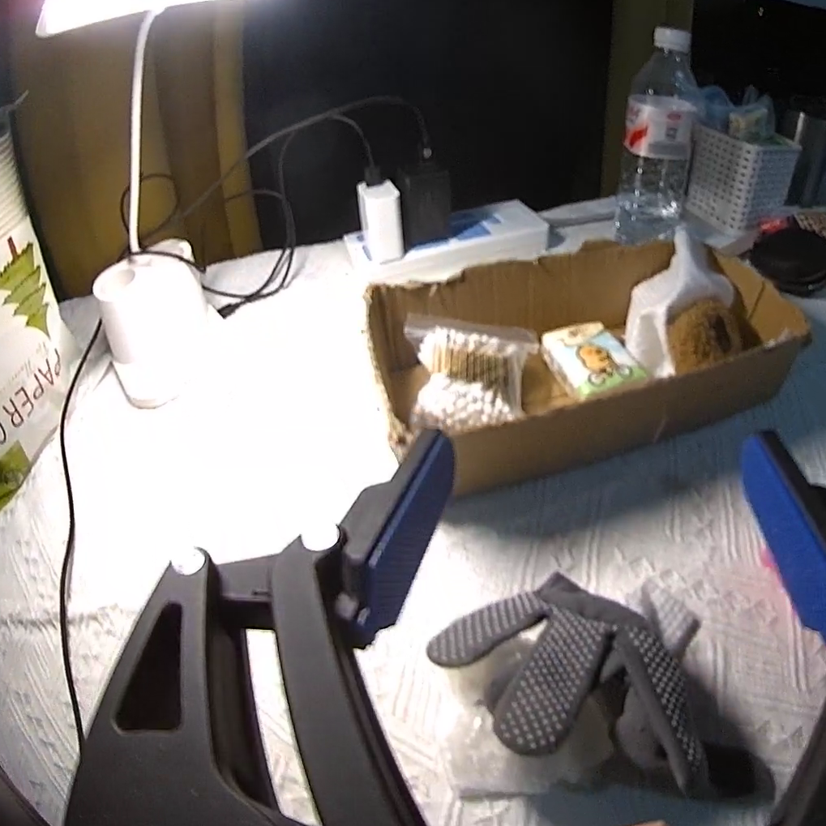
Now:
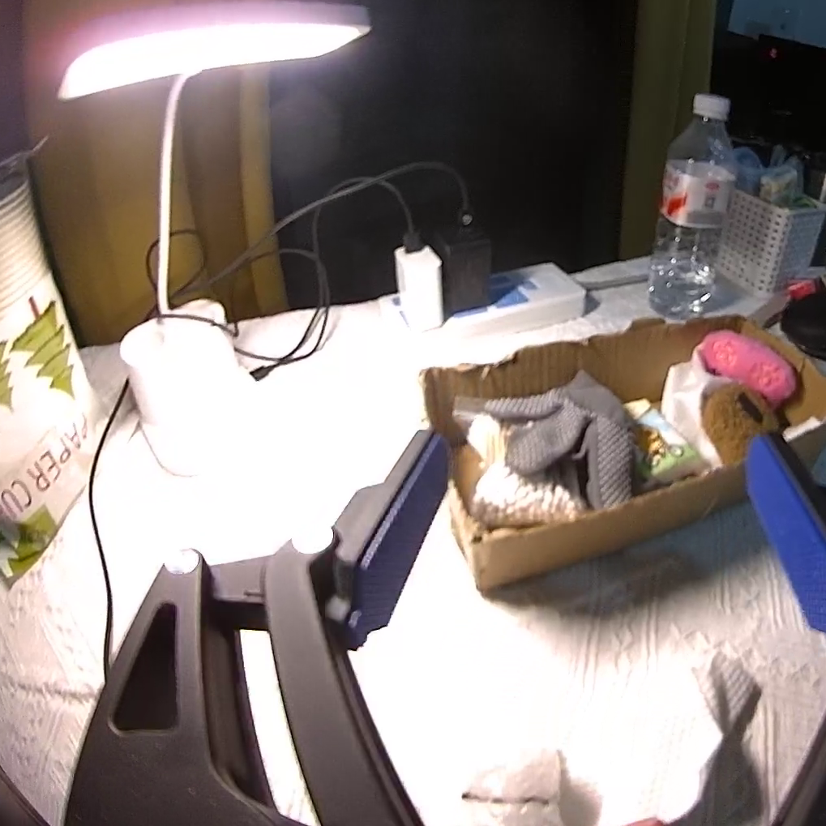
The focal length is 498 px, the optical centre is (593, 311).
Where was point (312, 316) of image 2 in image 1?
[279, 255]
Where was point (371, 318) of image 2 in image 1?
[337, 256]
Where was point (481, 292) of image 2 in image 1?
[441, 224]
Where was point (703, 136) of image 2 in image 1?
[666, 71]
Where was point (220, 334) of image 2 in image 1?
[187, 269]
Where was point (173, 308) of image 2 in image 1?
[143, 247]
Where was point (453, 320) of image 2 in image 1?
[413, 252]
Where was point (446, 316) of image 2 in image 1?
[406, 248]
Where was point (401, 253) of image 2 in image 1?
[363, 187]
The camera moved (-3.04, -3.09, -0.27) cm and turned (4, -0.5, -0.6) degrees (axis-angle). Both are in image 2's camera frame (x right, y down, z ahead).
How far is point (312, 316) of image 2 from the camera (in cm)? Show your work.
In image 1: (279, 255)
Lens distortion: too large to triangulate
Depth ~ 41.0 cm
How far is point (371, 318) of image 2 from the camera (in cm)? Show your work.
In image 1: (337, 256)
Lens distortion: too large to triangulate
Depth ~ 43.0 cm
